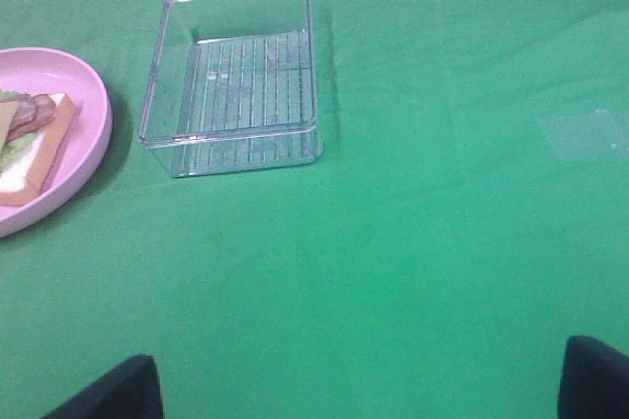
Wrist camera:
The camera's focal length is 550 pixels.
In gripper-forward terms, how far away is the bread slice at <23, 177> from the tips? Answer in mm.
311 millimetres
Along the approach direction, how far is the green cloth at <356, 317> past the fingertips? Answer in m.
0.216 metres
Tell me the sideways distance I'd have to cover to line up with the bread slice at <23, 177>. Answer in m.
0.240 metres left
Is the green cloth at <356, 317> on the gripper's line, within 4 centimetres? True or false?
false
